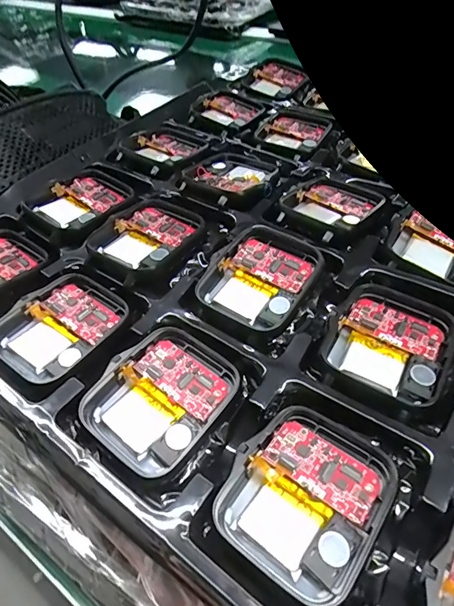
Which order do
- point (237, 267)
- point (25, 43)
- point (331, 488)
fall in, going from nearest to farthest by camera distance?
1. point (331, 488)
2. point (237, 267)
3. point (25, 43)

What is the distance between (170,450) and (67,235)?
107 mm

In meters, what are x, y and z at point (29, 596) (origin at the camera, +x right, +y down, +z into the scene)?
(-0.383, 0.567, 0.784)

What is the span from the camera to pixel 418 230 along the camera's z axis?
16.5 cm

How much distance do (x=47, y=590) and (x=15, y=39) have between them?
4.508 feet

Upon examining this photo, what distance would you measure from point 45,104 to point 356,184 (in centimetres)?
23.7

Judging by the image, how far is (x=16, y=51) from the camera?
1196 millimetres

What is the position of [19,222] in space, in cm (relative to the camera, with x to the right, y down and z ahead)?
(-9.5, -3.7, 18.6)

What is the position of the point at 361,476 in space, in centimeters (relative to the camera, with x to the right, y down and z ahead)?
(3.6, 4.7, 10.9)

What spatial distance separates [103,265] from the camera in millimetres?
163

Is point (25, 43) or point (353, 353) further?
point (25, 43)

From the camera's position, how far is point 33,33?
116.7 centimetres

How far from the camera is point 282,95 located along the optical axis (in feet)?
0.89

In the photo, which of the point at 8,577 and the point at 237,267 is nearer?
the point at 237,267

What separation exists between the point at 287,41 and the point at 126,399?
81.6 centimetres

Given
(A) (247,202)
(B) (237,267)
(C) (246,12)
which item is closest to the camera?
(B) (237,267)

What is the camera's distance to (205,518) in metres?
0.10

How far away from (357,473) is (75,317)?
109mm

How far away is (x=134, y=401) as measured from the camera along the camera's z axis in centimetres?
12.6

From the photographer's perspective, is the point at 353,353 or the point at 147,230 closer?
the point at 353,353

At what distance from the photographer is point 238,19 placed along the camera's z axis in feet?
2.43

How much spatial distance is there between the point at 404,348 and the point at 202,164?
0.13 metres

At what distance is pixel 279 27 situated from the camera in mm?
742
